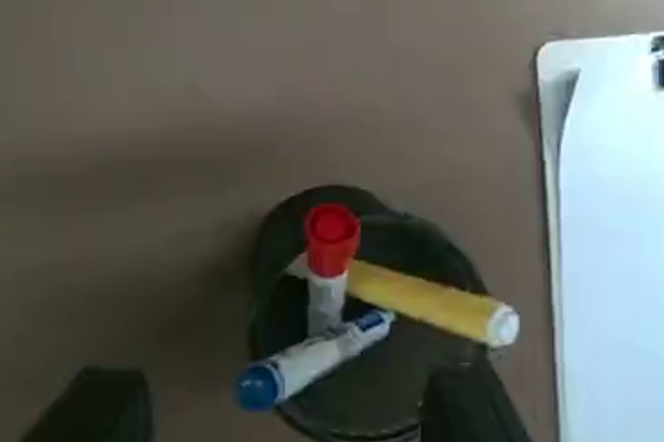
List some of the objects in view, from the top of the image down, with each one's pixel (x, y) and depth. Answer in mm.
- red marker: [332, 233], 219 mm
- yellow marker: [480, 318], 242 mm
- blue marker: [264, 385], 224 mm

